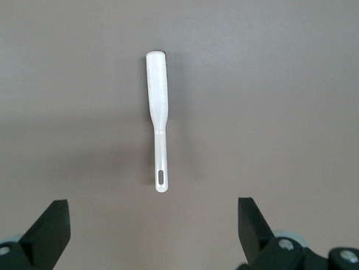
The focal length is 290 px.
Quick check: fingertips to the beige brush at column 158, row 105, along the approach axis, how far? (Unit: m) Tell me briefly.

0.410 m in the pointing direction.

